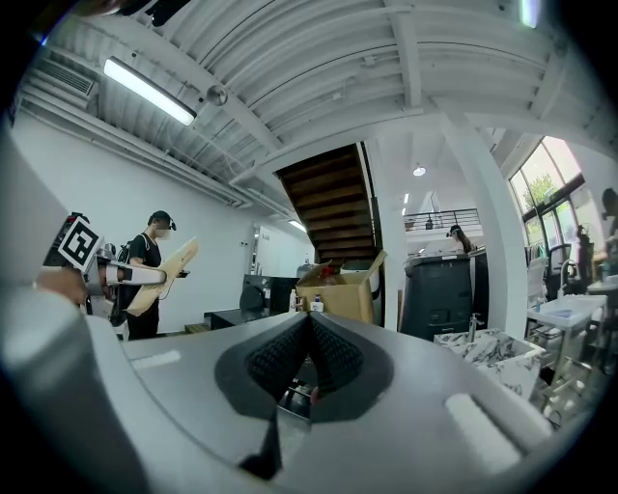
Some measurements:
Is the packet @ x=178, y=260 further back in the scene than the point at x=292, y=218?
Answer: no
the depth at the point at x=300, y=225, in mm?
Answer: ~3908 millimetres
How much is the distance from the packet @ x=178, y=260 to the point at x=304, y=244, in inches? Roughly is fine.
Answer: ~179 inches
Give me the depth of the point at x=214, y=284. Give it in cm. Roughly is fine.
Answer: ~236 centimetres
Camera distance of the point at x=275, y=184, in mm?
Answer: ~2326 millimetres
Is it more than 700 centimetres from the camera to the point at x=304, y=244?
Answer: no
